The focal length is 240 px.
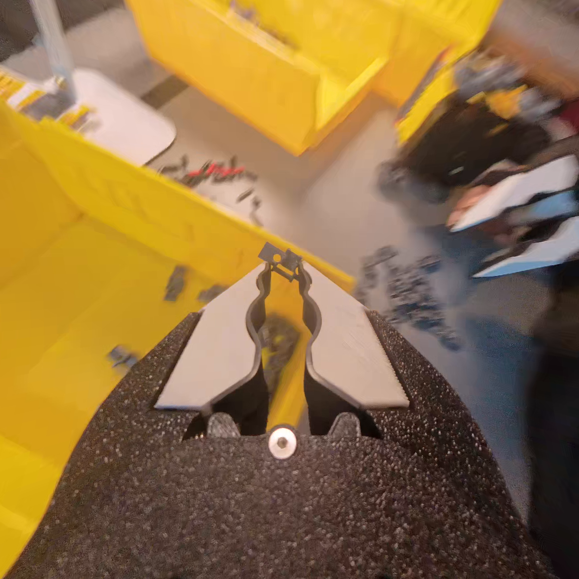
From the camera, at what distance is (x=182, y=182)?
285 millimetres

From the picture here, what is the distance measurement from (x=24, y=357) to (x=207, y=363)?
9.22 inches

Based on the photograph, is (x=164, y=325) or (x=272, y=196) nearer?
(x=164, y=325)

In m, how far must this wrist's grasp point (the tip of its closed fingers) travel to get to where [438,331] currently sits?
0.224

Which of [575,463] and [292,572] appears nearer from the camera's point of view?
[292,572]

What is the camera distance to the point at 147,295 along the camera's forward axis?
0.236 meters

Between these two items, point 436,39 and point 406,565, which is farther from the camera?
point 436,39

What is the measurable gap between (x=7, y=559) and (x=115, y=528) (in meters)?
0.161

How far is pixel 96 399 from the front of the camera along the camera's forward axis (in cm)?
20.0

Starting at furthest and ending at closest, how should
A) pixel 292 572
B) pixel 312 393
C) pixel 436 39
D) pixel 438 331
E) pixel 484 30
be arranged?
pixel 484 30, pixel 436 39, pixel 438 331, pixel 312 393, pixel 292 572

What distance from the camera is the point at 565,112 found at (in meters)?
0.688

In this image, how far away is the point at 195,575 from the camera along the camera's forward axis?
0.120 feet

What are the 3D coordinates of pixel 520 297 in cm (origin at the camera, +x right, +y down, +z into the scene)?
(30.4, 1.1, 32.0)

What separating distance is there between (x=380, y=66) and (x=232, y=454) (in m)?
0.482

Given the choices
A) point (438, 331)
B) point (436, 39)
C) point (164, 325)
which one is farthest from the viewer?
point (436, 39)

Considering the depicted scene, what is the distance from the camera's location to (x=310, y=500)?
0.044 m

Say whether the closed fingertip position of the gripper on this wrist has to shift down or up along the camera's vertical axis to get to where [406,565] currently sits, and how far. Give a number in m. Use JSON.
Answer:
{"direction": "down", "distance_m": 0.057}

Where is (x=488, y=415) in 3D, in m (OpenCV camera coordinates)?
(0.212, 0.134, 0.259)

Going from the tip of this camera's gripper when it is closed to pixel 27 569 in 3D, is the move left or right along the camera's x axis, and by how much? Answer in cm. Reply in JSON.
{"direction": "left", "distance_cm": 4.3}

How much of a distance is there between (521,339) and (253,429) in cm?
33.4

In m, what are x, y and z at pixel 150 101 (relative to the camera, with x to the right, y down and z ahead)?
(-0.184, -0.248, 0.321)

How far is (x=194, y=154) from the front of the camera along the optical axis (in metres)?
0.306

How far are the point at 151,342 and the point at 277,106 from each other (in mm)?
297

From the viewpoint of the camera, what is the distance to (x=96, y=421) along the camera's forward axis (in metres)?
0.060

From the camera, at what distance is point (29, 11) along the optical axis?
1.165m

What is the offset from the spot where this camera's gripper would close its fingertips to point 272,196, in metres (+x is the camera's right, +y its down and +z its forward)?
(-0.021, -0.102, 0.153)

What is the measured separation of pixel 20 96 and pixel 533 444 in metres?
0.687
